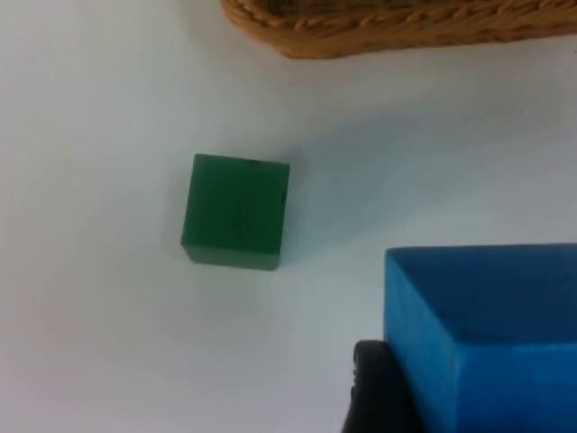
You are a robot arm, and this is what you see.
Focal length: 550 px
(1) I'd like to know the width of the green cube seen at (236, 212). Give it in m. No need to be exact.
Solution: 0.05 m
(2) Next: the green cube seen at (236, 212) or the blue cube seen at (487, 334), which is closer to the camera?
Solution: the blue cube
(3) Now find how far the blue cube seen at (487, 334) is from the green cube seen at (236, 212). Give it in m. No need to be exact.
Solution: 0.21 m
